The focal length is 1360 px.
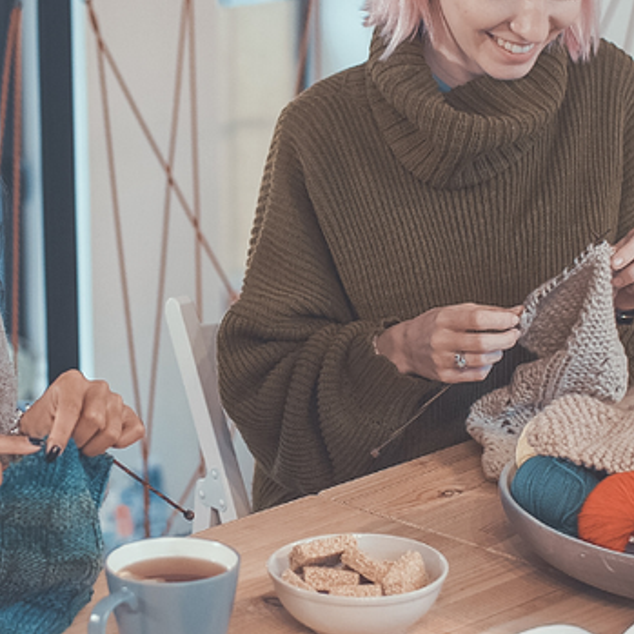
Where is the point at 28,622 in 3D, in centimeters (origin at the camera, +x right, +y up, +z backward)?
(-20, -22, -95)

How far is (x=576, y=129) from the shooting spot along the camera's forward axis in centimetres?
164

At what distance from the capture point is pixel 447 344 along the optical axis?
134 cm

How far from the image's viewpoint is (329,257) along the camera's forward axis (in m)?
1.62

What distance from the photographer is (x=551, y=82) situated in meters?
1.60

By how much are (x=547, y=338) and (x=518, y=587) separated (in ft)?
1.17

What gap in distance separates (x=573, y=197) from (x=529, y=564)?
65 cm

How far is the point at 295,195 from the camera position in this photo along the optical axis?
1.61 meters

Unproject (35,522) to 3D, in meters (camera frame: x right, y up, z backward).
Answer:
(-0.21, -0.15, -1.00)

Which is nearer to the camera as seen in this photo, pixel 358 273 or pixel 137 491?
pixel 358 273

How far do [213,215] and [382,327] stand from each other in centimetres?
299

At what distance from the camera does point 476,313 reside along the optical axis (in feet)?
4.32

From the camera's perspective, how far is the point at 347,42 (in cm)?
477

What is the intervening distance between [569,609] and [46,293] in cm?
126

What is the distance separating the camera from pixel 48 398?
1140mm

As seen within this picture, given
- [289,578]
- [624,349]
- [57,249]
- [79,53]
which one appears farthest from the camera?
[79,53]

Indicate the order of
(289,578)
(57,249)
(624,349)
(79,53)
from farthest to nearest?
(79,53)
(57,249)
(624,349)
(289,578)

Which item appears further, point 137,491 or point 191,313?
point 137,491

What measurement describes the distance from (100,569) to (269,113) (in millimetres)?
3769

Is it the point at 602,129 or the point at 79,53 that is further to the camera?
the point at 79,53

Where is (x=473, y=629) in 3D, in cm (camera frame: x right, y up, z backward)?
(11, -23, -100)

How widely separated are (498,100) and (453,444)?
1.31 feet

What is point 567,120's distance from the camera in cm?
165
